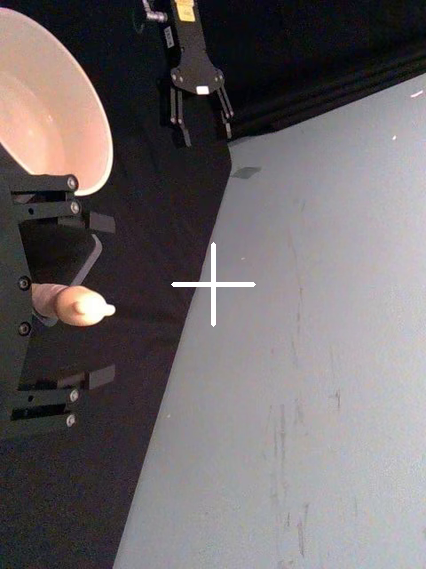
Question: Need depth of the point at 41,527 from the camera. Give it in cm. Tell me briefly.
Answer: The point at 41,527 is at a depth of 27.3 cm.

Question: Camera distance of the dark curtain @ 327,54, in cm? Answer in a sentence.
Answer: Along the camera's viewing axis, the dark curtain @ 327,54 is 88.9 cm out.

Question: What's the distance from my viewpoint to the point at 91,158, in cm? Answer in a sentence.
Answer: The range from the camera to the point at 91,158 is 31.5 cm.

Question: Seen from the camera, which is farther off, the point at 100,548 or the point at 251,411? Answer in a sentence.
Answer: Of the point at 100,548 and the point at 251,411, the one sitting further away is the point at 251,411.

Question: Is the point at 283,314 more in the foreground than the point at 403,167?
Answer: Yes.

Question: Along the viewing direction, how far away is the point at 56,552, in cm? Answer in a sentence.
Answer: Measured from the camera, the point at 56,552 is 28.0 cm away.

